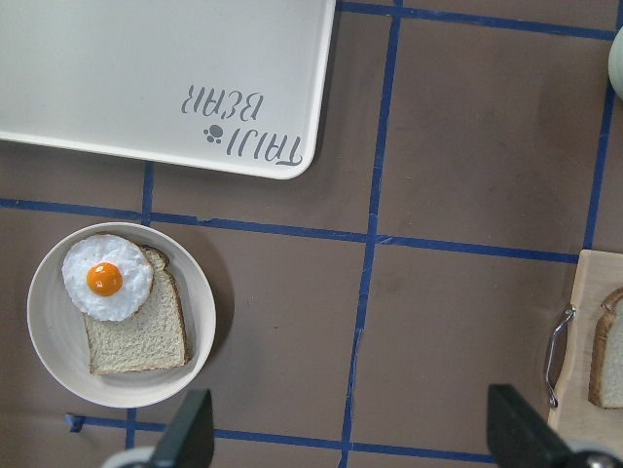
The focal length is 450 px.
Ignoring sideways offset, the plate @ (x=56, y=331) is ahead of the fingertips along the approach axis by 31.8 cm.
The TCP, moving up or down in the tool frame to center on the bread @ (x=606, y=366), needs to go 11.7 cm down.
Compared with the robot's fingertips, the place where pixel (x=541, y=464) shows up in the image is lower.
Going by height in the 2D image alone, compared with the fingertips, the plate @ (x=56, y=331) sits higher.
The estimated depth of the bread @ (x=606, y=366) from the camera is 47.9 cm.
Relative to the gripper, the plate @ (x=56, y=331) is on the left.
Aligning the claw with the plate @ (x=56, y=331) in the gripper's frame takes 28.9 cm left and 8.2 cm down.
